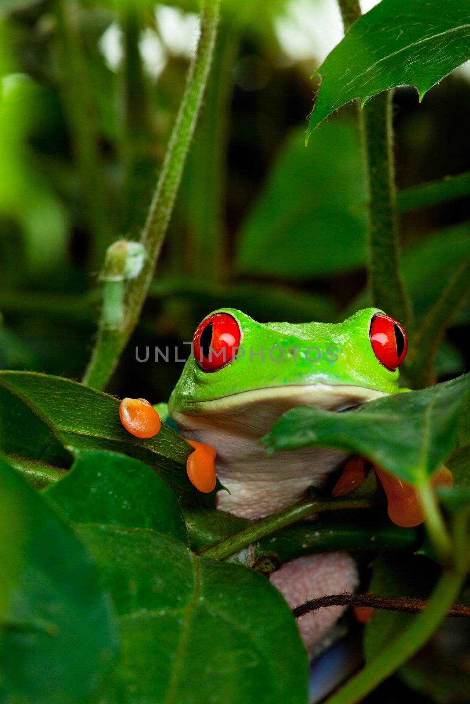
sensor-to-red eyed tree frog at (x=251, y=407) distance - 90 mm.
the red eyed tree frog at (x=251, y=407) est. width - 26 mm.
